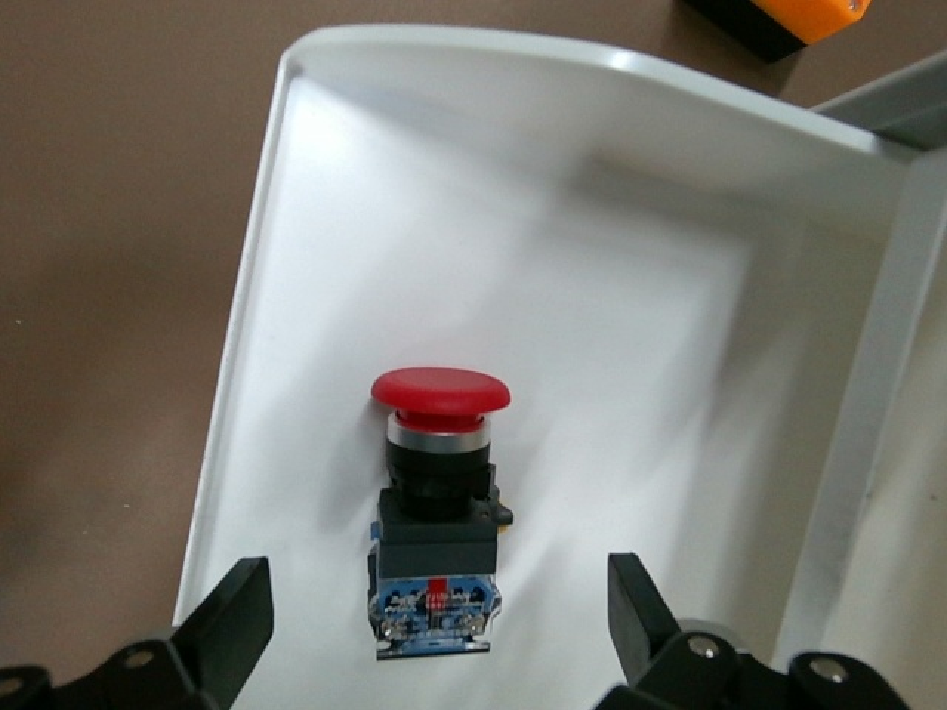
[request] Horizontal and vertical move so the jaws point at the red cap? No need to be exact.
[reply] Right by 3 millimeters, up by 50 millimeters
